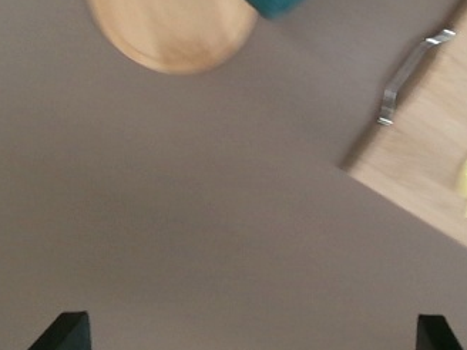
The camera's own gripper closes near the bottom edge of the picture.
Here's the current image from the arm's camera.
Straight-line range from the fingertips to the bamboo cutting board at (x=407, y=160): 437 millimetres.
